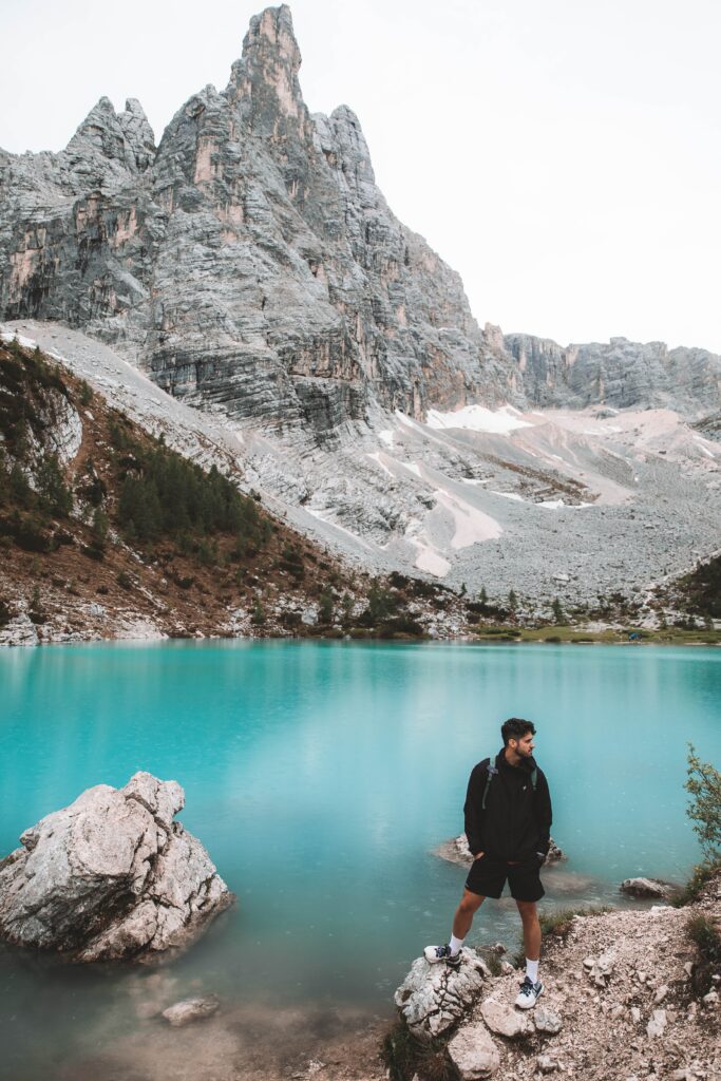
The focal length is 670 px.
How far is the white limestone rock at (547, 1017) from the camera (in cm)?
651.6
